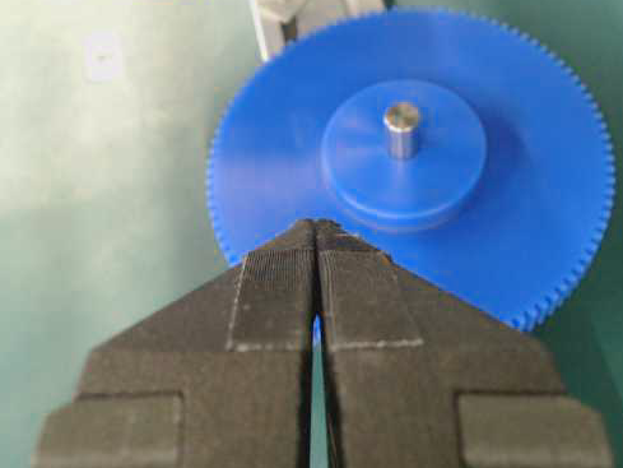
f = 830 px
[request] From where this photo was taken, how far away is the spot at pixel <163, 217>? Tell me briefly.
[reply] The spot at pixel <163, 217> sits about 13.7 in away.
[request] From where this photo was taken, how far away is the spot at pixel <545, 91>? Tell me briefly.
[reply] The spot at pixel <545, 91> sits about 11.6 in away.
[request] From where this photo was taken, how far away is the spot at pixel <524, 82>? Tell me briefly.
[reply] The spot at pixel <524, 82> sits about 11.7 in away.
[request] From where this photo was taken, how far away is the spot at pixel <199, 301>? Tell me briefly.
[reply] The spot at pixel <199, 301> sits about 4.3 in away.
[request] From where this photo was taken, how far away is the spot at pixel <525, 63>? Tell me briefly.
[reply] The spot at pixel <525, 63> sits about 11.8 in away.
